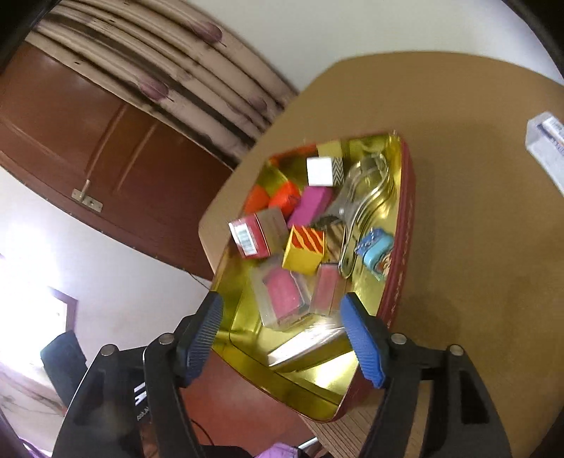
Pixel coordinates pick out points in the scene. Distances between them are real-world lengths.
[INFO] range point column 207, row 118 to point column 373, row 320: 80.7 centimetres
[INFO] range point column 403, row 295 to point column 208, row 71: 80.5 centimetres
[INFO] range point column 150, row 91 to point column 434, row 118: 84.3 centimetres
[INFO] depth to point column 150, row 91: 52.9 centimetres
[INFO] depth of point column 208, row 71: 53.3 centimetres
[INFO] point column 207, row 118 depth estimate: 65.8 centimetres
